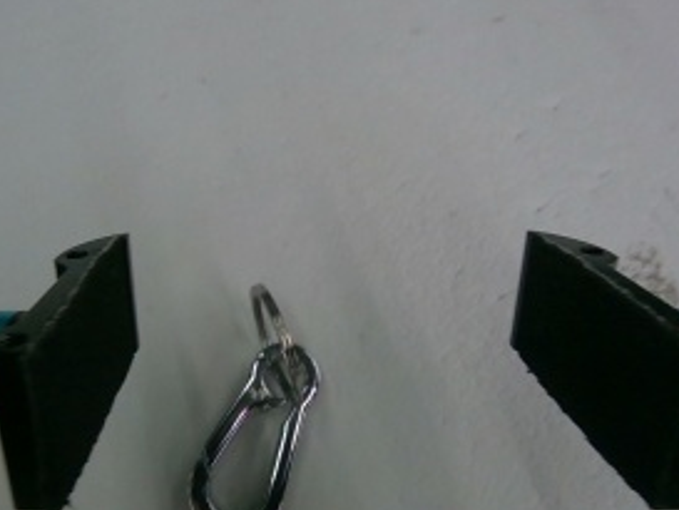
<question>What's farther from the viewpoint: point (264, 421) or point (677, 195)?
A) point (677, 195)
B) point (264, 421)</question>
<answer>A)</answer>
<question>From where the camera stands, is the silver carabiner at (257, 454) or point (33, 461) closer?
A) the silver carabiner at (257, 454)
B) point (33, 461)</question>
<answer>B)</answer>
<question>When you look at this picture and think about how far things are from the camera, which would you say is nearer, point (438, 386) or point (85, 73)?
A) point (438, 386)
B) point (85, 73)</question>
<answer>A)</answer>
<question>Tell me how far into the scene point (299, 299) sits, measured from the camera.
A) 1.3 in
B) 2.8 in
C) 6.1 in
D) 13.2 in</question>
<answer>C)</answer>
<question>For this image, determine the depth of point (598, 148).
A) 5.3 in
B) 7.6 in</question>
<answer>B)</answer>
